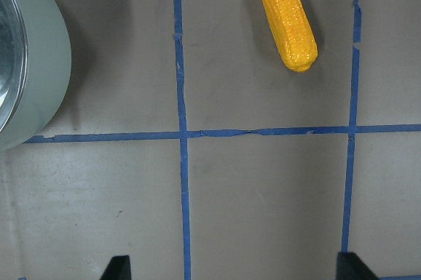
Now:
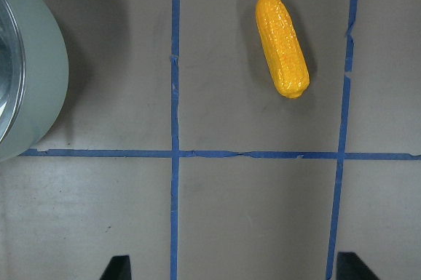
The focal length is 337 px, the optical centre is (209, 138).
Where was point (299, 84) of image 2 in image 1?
[307, 56]
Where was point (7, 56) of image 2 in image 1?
[8, 41]
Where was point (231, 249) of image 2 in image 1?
[243, 229]
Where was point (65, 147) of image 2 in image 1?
[72, 132]
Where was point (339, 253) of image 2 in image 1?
[353, 229]
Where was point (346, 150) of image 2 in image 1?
[357, 124]
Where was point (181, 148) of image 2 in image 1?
[188, 129]
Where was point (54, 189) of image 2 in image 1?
[63, 175]
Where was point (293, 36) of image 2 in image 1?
[299, 7]
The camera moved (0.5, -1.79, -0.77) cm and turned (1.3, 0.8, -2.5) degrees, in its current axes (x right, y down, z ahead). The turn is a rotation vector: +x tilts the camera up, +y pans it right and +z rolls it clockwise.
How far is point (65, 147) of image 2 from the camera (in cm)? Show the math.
Match in image 1: (72, 132)
Lens distortion: small
Without the rotation = (72, 132) rotated by (-1.3, -0.8, 2.5) degrees = (67, 134)
Disparity in y = 134 - 147 = -13 px
Pixels from centre = 134 - 138 = -4 px
Depth = (focal length × move down - pixels from centre × move ahead) / disparity = (337 × (-1.79) - (-4) × (-0.77)) / (-13) = (-603.23 - 3.08) / (-13) = -606.31 / (-13) = 46.6 cm
